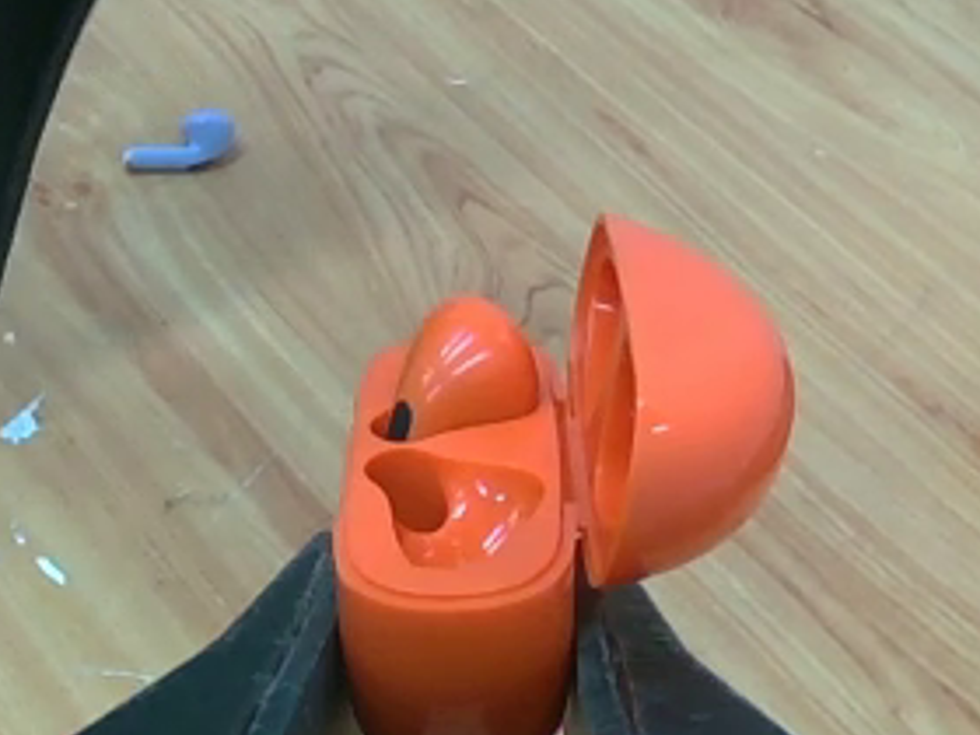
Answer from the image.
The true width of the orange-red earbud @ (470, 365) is 12 mm.
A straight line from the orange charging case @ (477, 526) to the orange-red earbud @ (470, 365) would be 20 mm long.
